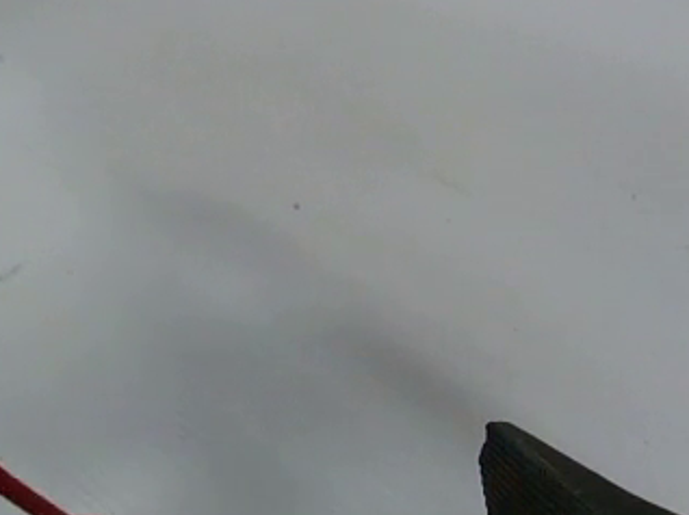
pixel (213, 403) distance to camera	0.379 metres
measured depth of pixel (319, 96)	0.506 metres
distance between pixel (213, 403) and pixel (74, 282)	0.111 metres
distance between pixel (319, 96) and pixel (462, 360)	0.198 metres
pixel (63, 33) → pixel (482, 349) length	0.371 metres
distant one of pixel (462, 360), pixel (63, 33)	pixel (63, 33)
